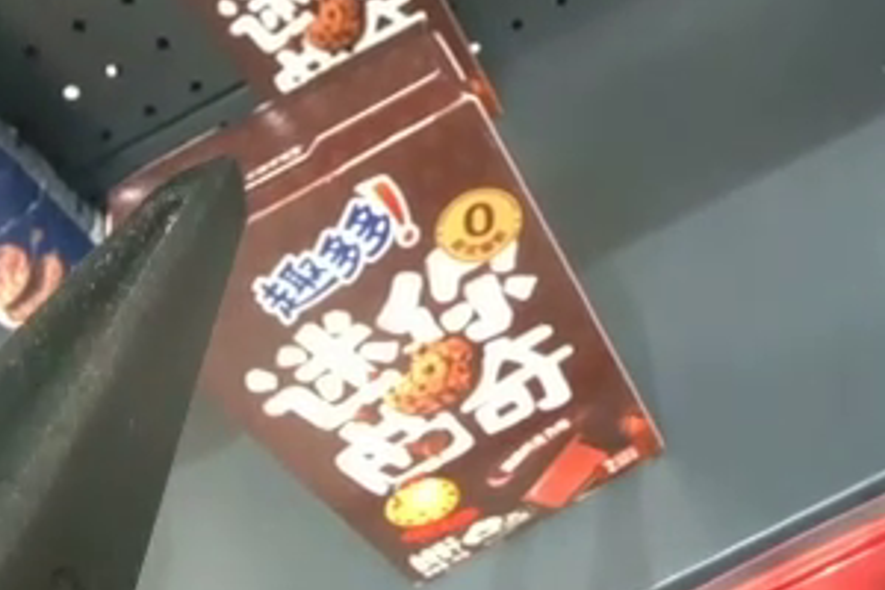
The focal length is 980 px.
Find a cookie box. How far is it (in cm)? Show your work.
Location: (414, 370)
Opposite edges: (223, 407), (550, 235)
Size in pixels = sqrt((550 - 223)^2 + (407 - 235)^2) = 369 px
Actual size ≈ 9.1 cm
Depth = focal length * actual size / size in pixels = 980 * 9.1 / 369 = 24.2 cm
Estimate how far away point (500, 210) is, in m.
0.232
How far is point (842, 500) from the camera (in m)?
0.286
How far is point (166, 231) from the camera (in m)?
0.109
